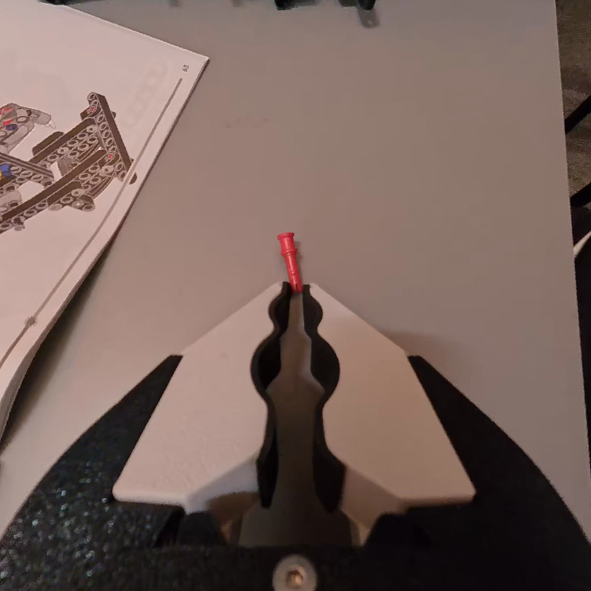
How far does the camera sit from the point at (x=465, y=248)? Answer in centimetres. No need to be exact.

17 centimetres

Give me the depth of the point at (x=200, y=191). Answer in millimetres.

166 millimetres

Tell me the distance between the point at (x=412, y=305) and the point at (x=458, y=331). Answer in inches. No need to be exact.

1 inch

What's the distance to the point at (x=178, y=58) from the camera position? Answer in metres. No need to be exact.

0.19 metres

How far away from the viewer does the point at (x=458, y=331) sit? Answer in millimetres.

157 millimetres

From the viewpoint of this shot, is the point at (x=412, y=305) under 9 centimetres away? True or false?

false

